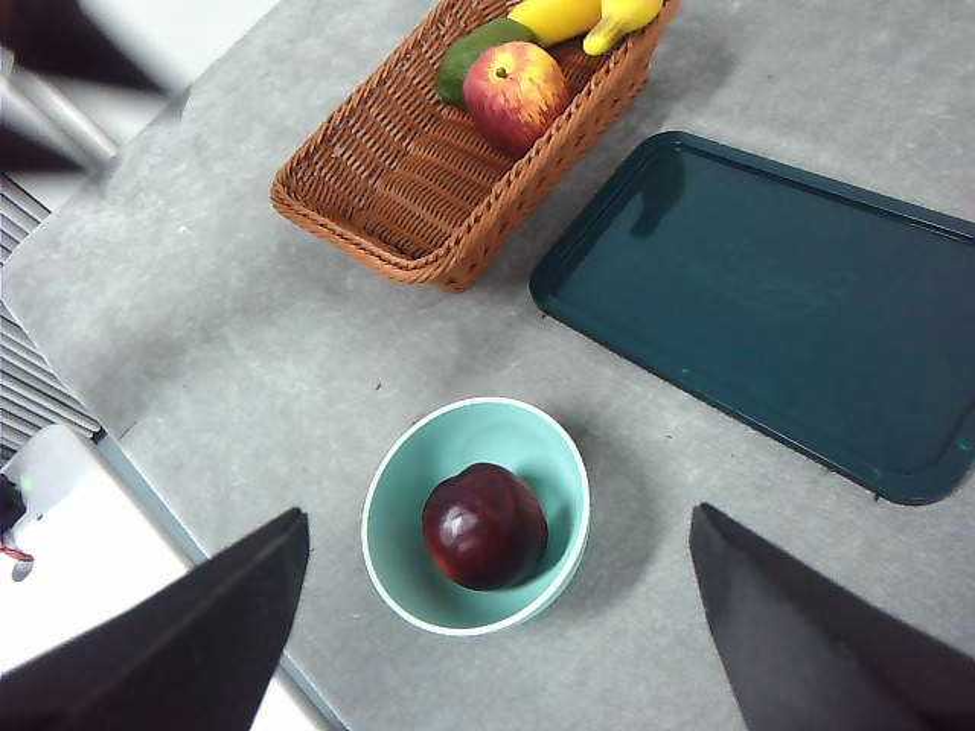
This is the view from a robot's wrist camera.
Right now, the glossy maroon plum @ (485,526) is 194 mm from the gripper tips.
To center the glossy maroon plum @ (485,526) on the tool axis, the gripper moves 7 mm left and 110 mm down.
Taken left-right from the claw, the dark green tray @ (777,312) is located 159 mm right.
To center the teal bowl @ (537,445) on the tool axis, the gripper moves 20 mm right and 102 mm down.
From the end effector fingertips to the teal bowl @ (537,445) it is 245 mm.
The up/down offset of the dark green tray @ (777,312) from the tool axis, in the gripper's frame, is 44 mm down.
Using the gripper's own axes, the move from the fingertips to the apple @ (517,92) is 12 mm right, 75 mm up and 388 mm forward.
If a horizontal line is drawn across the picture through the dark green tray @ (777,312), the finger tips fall below it.
